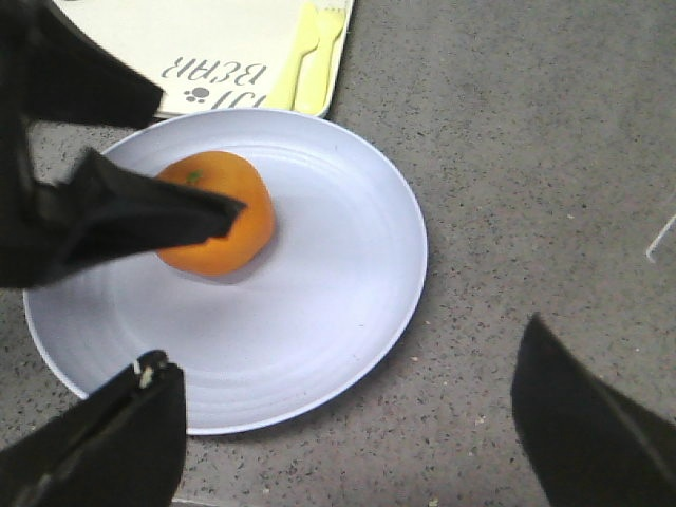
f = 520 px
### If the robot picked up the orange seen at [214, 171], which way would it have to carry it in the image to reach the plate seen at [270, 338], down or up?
down

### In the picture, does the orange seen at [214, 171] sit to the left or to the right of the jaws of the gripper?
left

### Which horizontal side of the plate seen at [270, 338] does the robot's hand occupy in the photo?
right

